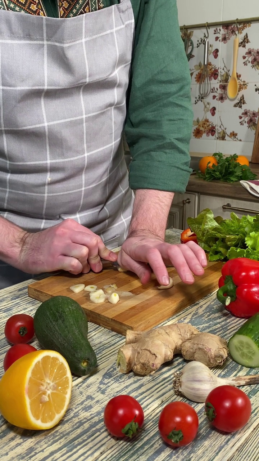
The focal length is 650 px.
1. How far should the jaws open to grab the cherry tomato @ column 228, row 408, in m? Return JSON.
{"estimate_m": 0.05}
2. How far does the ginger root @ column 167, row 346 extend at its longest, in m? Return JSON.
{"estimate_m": 0.13}
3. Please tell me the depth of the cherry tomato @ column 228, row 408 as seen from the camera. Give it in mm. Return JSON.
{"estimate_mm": 689}
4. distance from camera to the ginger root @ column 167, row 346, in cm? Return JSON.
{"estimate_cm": 79}
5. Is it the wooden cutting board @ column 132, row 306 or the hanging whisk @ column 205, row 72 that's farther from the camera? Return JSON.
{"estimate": "hanging whisk"}
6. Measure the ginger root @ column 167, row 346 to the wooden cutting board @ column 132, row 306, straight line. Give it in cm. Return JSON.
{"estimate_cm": 15}
